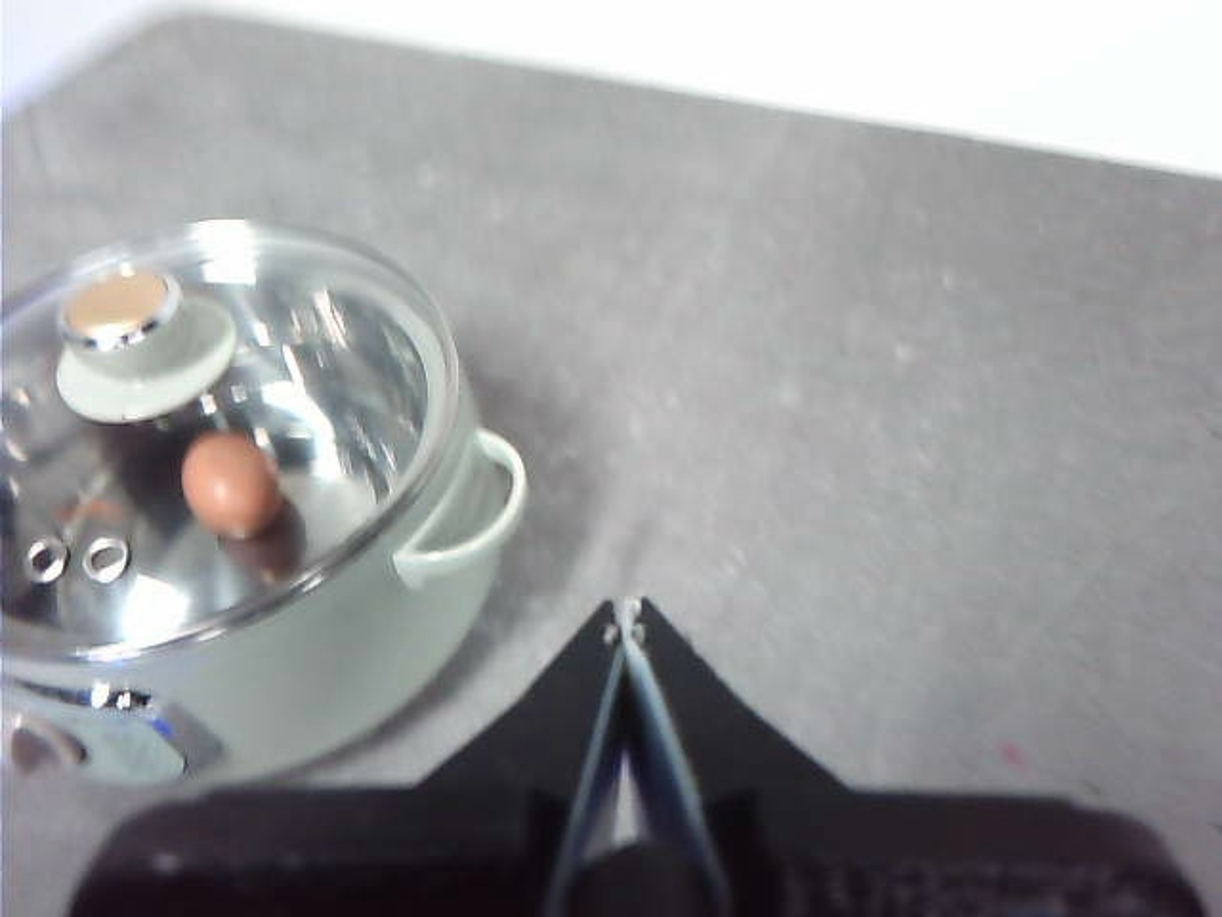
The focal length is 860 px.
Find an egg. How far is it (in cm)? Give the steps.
Location: (231, 488)
Edge pixels: (231, 432), (231, 537)
Apparent size = 537 - 432 = 105 px
Real size: about 5.1 cm
Depth = focal length * real size / apparent size = 860 * 5.1 / 105 = 41.8 cm
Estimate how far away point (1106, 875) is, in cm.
5.3
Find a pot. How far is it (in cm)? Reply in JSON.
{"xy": [180, 648], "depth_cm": 30.6}
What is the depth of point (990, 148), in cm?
71.6
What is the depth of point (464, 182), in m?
0.711
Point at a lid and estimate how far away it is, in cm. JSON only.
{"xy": [287, 342], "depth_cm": 45.0}
